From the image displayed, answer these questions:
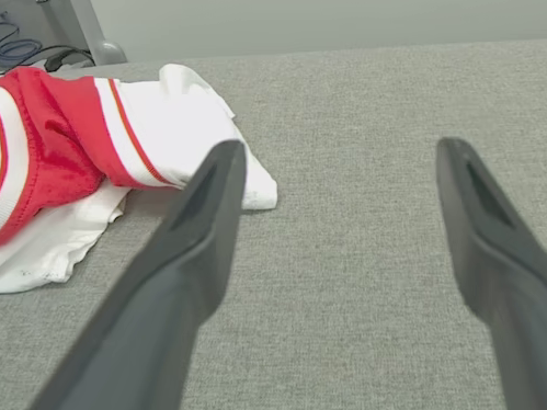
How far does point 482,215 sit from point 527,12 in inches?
25.02

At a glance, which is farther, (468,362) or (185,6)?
(185,6)

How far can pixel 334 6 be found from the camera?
647mm

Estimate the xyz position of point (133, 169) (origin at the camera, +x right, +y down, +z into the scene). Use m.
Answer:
(-0.073, -0.020, 0.288)

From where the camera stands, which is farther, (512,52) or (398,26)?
(398,26)

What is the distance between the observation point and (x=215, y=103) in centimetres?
34.5

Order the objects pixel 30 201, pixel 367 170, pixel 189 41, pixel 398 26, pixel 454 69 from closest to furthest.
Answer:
1. pixel 30 201
2. pixel 367 170
3. pixel 454 69
4. pixel 398 26
5. pixel 189 41

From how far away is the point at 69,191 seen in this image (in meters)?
0.303

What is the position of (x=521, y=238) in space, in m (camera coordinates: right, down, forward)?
(0.036, 0.005, 0.078)

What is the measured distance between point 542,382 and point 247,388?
19.1 centimetres

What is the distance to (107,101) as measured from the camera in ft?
1.039

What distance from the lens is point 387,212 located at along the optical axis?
0.959 ft

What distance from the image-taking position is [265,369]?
24.7cm

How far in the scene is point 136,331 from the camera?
0.240 feet

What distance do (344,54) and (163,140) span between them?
0.212 m

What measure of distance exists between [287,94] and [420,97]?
0.097 m

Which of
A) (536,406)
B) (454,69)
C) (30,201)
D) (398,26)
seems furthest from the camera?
(398,26)

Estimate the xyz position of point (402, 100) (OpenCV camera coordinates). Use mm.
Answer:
(90, -73, 363)

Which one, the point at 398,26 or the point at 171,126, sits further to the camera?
the point at 398,26

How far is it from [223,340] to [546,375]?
0.205m

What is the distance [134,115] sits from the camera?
314 mm

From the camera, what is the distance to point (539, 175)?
0.292 meters

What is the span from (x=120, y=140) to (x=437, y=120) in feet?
0.650
